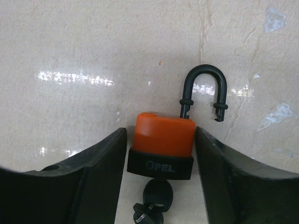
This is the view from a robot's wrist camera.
the orange-bodied padlock at 161,135 or the black shackle at 221,90 closer to fingers
(A) the black shackle (B) the orange-bodied padlock
-> B
Let me know the depth of the black-headed key at 158,195.
(A) 6.7 centimetres (B) 14.1 centimetres
-> B
